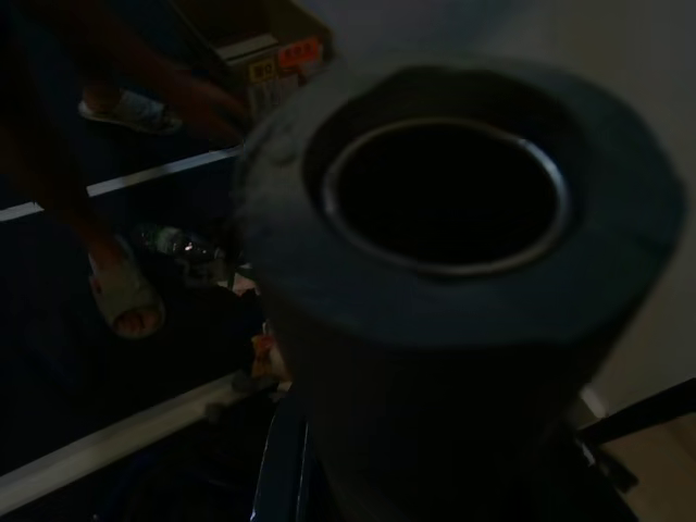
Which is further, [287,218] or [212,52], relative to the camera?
[212,52]

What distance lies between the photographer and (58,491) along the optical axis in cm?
67.3

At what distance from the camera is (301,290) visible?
0.04 m

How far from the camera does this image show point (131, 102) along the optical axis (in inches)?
41.41

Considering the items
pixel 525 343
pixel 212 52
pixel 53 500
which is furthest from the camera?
pixel 212 52

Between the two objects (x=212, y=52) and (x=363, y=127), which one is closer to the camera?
(x=363, y=127)

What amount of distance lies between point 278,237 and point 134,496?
2.346 ft

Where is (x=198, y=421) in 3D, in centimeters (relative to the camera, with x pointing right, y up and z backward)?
(-25.4, -28.2, -73.1)

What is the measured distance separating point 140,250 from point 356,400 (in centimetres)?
95.3

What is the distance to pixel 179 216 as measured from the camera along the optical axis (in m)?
0.94

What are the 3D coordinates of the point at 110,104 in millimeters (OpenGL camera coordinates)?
(-576, 357, -1049)

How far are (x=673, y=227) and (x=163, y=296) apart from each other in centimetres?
90.0

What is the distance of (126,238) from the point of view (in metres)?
0.91

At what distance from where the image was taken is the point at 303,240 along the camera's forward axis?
45mm

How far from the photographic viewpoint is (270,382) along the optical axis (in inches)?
29.54

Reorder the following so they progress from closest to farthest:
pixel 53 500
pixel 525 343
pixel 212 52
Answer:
pixel 525 343 < pixel 53 500 < pixel 212 52

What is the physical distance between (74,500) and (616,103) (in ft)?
2.83

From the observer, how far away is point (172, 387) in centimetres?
76.0

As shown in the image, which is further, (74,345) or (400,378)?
(74,345)

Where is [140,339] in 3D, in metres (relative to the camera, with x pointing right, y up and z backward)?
(-0.384, -0.159, -0.801)

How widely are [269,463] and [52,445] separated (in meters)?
0.84

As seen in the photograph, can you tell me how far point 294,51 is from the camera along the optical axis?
1028mm
